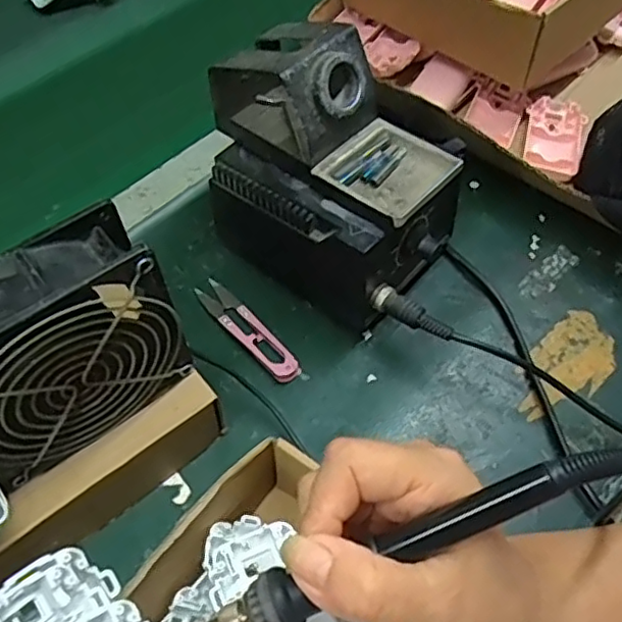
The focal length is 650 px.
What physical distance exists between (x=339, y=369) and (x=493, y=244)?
0.550ft

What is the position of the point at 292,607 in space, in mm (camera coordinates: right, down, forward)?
(-7, 104, 227)

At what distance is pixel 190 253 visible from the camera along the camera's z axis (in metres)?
0.504

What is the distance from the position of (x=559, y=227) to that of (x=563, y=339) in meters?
0.106

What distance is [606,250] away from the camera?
20.20 inches

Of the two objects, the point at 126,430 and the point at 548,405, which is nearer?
the point at 126,430

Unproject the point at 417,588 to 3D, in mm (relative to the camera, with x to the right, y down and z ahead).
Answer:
(36, 93, 218)

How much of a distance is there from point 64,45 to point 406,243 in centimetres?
48.0

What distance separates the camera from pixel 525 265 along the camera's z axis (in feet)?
1.657

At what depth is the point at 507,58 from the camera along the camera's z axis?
54.6cm

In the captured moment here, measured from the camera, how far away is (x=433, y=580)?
0.732 ft

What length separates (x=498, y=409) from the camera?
439 mm

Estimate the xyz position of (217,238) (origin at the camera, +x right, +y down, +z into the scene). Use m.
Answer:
(-0.074, -0.058, 0.512)

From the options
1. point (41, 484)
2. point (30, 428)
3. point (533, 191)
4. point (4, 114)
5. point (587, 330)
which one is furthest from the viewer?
point (4, 114)

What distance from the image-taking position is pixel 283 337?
0.465 m

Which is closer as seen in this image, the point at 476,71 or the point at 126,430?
the point at 126,430

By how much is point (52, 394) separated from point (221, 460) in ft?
0.443

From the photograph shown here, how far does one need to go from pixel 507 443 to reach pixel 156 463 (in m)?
0.225

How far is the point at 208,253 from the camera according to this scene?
506 mm

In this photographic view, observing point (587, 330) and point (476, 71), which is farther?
point (476, 71)

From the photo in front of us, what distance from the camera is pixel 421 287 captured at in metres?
0.497

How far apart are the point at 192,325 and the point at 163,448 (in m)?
0.101

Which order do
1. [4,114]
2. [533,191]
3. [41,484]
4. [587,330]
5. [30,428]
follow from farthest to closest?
[4,114] > [533,191] > [587,330] > [41,484] > [30,428]
